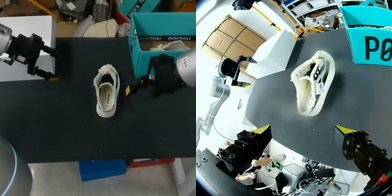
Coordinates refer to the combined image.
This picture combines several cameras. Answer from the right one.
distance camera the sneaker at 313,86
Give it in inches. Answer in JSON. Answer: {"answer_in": 9.4}
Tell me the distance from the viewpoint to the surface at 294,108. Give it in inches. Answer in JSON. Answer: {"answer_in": 14.1}
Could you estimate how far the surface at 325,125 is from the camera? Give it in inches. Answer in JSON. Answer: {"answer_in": 10.1}
